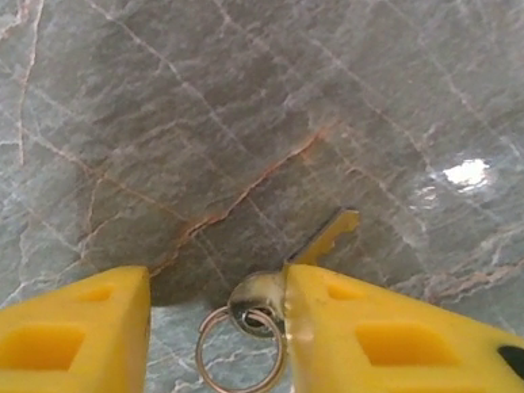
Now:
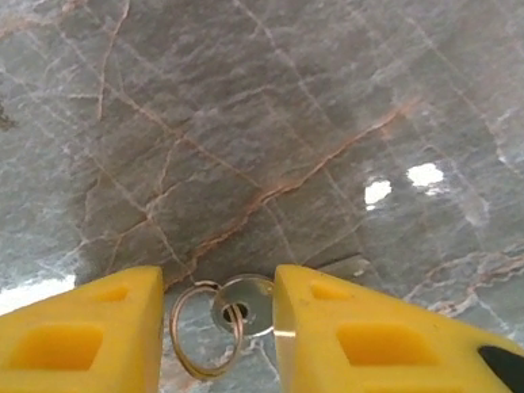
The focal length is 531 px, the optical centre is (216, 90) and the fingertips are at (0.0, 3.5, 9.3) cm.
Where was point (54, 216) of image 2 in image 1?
out of view
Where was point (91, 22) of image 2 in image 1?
[2, 71]
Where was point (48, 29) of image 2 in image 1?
out of view
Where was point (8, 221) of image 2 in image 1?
out of view
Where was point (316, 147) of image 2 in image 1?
[236, 177]
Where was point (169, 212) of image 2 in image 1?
[101, 249]
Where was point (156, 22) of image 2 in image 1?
[63, 66]
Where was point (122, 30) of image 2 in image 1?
[32, 76]
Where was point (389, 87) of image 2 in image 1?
[303, 111]
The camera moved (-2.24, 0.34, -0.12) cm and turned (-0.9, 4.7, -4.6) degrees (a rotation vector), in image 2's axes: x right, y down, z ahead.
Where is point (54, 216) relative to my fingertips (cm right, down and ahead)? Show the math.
Match in image 1: out of view, so can't triangulate
Depth by eye ≈ 9.5 cm
Right of the camera = (x - centre x) × depth / focal length = (54 - 216) × 9.5 / 531 = -2.9 cm
Down from the camera = (y - centre y) × depth / focal length = (216 - 90) × 9.5 / 531 = 2.3 cm
Offset = (right, down, depth) - fingertips = (-2.9, 2.3, 9.5) - (0.0, 3.5, 9.3) = (-2.9, -1.2, 0.2) cm
Would closing now pinch that exact spot? maybe
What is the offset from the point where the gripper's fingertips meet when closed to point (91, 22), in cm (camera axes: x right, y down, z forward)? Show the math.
Match in image 1: (2, 71)
Lens distortion: small
Without the rotation = (2, 71) rotated by (0.9, -4.7, 4.6) degrees = (-48, 42)
Disparity in x = -48 - 91 = -139 px
Pixels from centre = -48 - 216 = -264 px
Depth = (focal length × move right - pixels from centre × move ahead) / disparity = (531 × (-2.24) - (-264) × (-0.12)) / (-139) = (-1189.44 - 31.68) / (-139) = -1221.12 / (-139) = 8.8 cm
Right of the camera = (x - centre x) × depth / focal length = (91 - 216) × 8.8 / 531 = -2.1 cm
Down from the camera = (y - centre y) × depth / focal length = (22 - 90) × 8.8 / 531 = -1.1 cm
Offset = (right, down, depth) - fingertips = (-2.1, -1.1, 8.8) - (0.0, 3.5, 9.3) = (-2.1, -4.6, -0.5) cm
Would closing now pinch that exact spot? no
